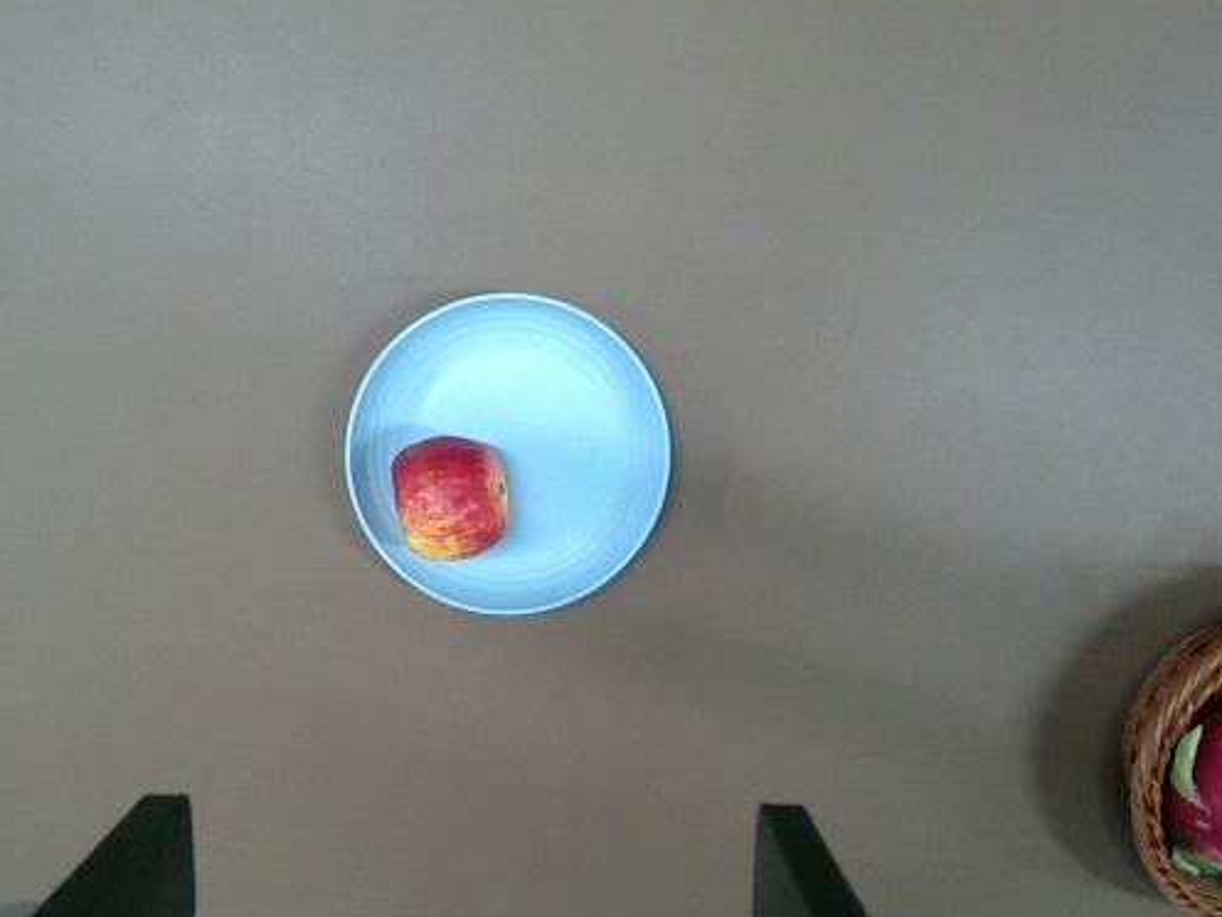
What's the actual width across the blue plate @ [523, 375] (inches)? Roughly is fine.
Approx. 8 in

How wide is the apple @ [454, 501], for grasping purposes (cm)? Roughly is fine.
Approx. 6 cm

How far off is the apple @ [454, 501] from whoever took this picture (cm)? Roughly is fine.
Approx. 54 cm

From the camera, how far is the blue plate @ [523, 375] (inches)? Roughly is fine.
Approx. 23 in

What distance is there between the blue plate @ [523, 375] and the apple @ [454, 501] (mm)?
Approx. 101 mm

